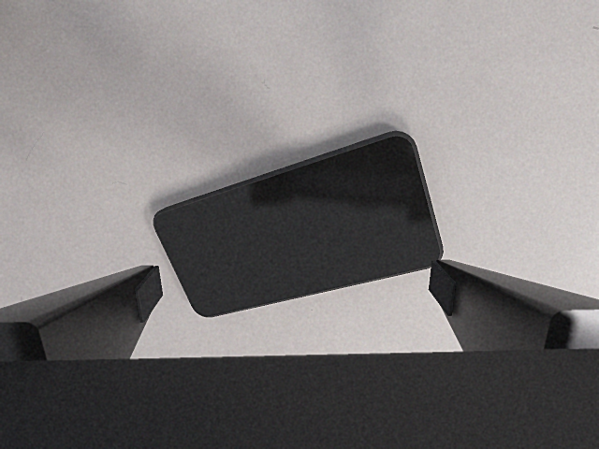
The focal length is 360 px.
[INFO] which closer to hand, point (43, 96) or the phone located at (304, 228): the phone located at (304, 228)
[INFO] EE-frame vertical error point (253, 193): up by 0.8 inches
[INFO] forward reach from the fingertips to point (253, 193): 2.3 inches
